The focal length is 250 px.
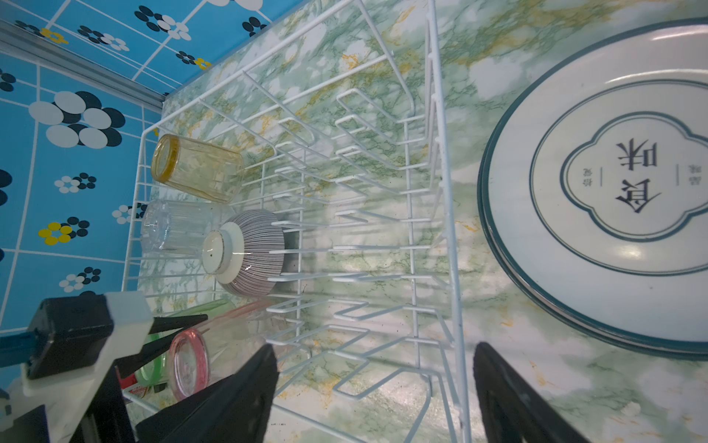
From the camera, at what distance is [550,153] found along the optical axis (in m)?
0.18

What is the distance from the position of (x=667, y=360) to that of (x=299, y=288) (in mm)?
333

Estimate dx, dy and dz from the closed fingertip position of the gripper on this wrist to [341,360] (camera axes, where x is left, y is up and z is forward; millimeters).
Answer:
(37, -106, 189)

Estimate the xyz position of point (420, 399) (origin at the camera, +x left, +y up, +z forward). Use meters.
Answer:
(-0.043, -0.164, 0.235)

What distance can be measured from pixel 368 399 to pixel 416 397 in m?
0.06

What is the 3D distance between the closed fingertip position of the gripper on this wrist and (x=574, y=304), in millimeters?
143

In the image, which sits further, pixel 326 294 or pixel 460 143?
pixel 326 294

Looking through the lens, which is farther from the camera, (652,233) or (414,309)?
(414,309)

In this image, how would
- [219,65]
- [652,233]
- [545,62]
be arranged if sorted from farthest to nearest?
[219,65] > [545,62] > [652,233]

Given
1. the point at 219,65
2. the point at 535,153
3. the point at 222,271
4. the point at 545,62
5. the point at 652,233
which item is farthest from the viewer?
the point at 219,65

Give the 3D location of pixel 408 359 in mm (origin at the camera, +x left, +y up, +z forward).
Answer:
(-34, -134, 246)

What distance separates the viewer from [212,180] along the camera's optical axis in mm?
355

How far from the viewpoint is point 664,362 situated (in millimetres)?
161

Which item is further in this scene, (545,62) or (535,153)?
(545,62)

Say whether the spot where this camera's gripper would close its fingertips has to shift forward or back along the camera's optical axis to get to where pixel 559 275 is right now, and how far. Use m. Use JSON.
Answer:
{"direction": "forward", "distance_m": 0.072}

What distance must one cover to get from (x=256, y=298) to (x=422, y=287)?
21.3 cm

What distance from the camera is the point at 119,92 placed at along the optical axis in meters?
0.64

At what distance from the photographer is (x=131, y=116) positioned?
668 millimetres

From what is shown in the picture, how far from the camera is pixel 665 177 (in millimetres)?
151

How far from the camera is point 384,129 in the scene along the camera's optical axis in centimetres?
29.5

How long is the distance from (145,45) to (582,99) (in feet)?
2.64

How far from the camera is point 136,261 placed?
0.64 metres

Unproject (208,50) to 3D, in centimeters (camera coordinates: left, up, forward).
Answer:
(37.3, 34.7, 55.3)

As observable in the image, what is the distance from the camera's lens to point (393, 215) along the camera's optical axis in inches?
10.81

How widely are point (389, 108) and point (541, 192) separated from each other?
18.6cm

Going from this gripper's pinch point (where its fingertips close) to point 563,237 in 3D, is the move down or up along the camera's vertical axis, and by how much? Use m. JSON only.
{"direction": "up", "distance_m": 0.036}

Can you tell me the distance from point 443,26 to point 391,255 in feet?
0.80
